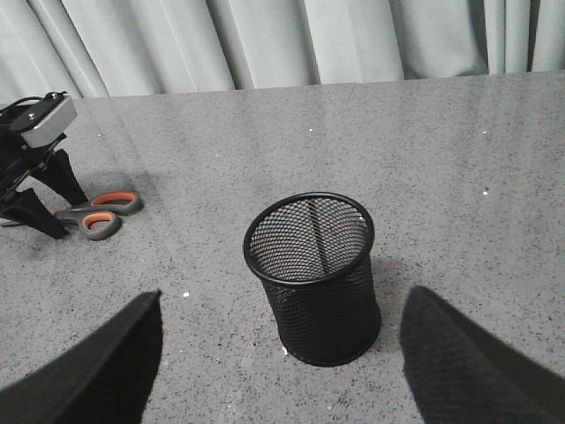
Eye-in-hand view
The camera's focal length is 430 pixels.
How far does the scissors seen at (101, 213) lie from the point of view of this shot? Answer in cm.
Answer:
51.2
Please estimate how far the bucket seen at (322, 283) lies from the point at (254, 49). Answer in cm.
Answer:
52.1
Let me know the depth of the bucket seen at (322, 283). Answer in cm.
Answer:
26.2
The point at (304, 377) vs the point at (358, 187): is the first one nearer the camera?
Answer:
Yes
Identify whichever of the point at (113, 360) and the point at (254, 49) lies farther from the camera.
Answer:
point at (254, 49)
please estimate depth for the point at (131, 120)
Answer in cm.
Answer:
74.5
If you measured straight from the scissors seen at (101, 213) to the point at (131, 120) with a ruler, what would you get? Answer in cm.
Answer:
28.3
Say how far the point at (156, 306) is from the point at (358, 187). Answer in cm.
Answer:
38.3
